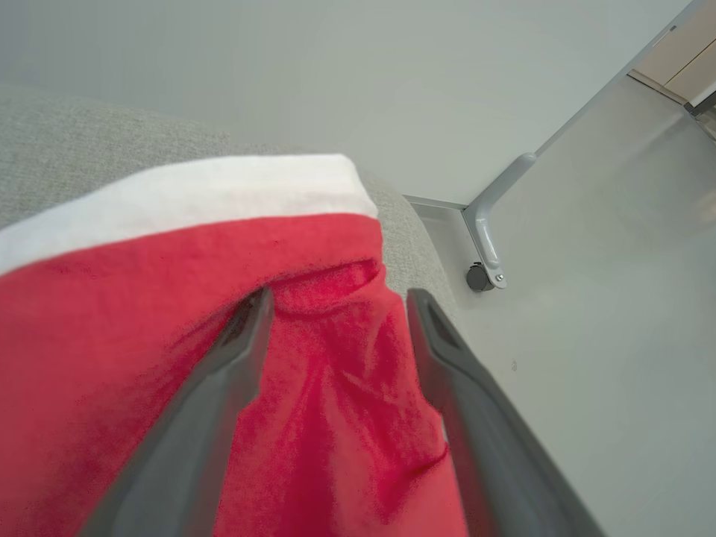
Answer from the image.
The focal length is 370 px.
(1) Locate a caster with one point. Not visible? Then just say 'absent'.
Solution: (479, 277)
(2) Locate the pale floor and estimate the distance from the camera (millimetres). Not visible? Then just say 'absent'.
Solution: (631, 409), 836 mm
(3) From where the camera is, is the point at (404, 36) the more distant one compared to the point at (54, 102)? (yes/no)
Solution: yes
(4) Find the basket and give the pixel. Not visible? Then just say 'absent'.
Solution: absent
